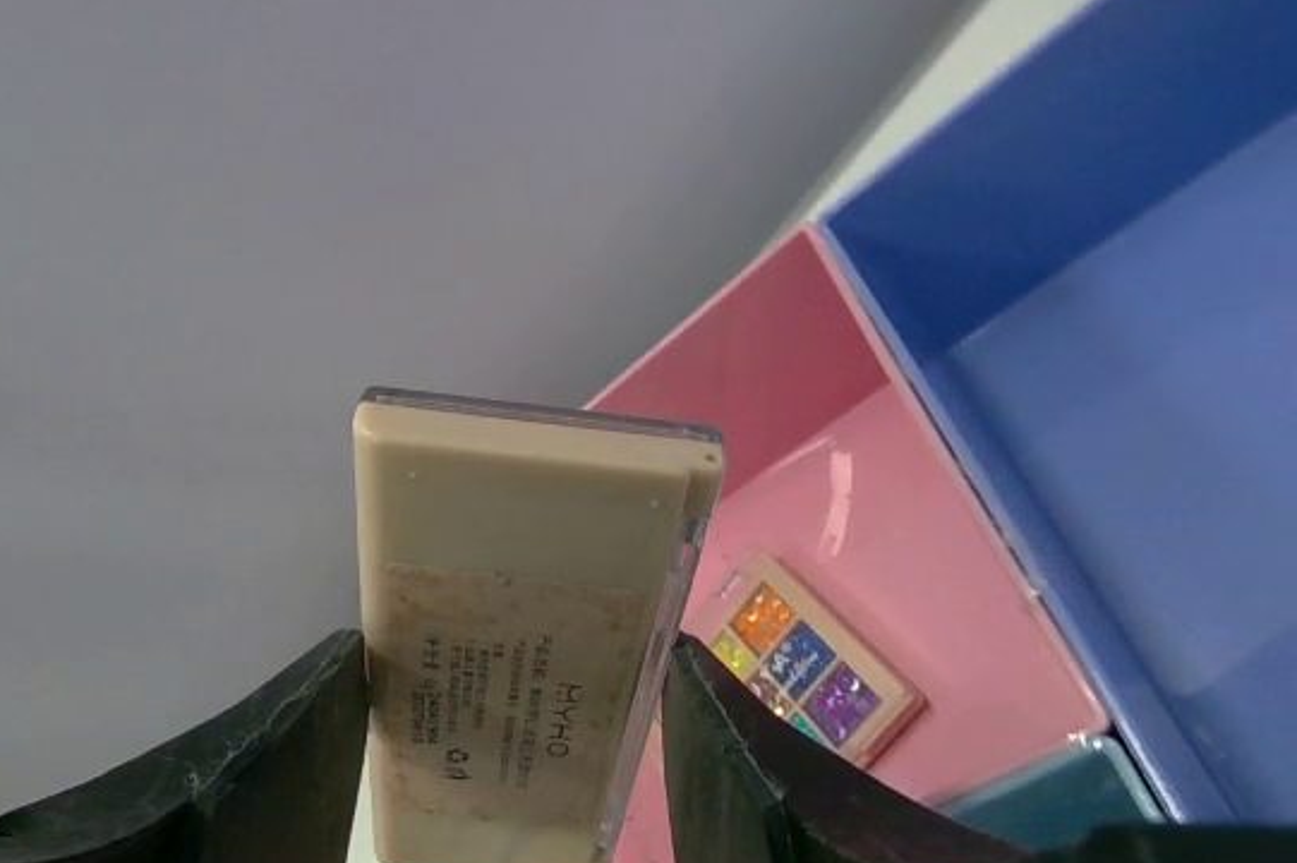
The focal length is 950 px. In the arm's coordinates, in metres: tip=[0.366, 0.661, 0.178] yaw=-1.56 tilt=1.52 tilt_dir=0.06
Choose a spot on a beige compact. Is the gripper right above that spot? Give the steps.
Beige compact: at (526, 614)
Spot straight below the gripper: (513, 660)
Offset right in the image ≈ 0.016 m
Offset up in the image ≈ -0.004 m
Image right, in the arm's axes = (cos(yaw), sin(yaw)) = (cos(-1.56), sin(-1.56)) = (0.011, -1.000)
Image up, in the arm's axes = (-sin(yaw), cos(yaw)) = (1.000, 0.011)
Move = offset right × image right + offset up × image up = 0.016 × (0.011, -1.000) + (-0.004) × (1.000, 0.011) = (-0.004, -0.016) m
Target = tip + move = (0.366, 0.661) + (-0.004, -0.016) = (0.362, 0.645) m
Length of the move = √((-0.004)² + (-0.016)²) = 0.016 m
Lined up (within 0.02 m)? 0.016 < 0.02, so yes
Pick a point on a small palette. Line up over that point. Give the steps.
Small palette: at (799, 670)
Spot straight below the gripper: (513, 660)
Offset right in the image ≈ -0.019 m (as if seen from straight overhead; perspective puts the point's pixel right of the landing spot)
Offset up in the image ≈ 0.056 m
Image right, in the arm's axes = (cos(yaw), sin(yaw)) = (cos(-1.56), sin(-1.56)) = (0.011, -1.000)
Image up, in the arm's axes = (-sin(yaw), cos(yaw)) = (1.000, 0.011)
Move = offset right × image right + offset up × image up = -0.019 × (0.011, -1.000) + 0.056 × (1.000, 0.011) = (0.056, 0.020) m
Target = tip + move = (0.366, 0.661) + (0.056, 0.020) = (0.422, 0.681) m
Length of the move = √(0.056² + 0.020²) = 0.059 m
Lined up before moving (within 0.02 m)? 0.059 ≥ 0.02, so no
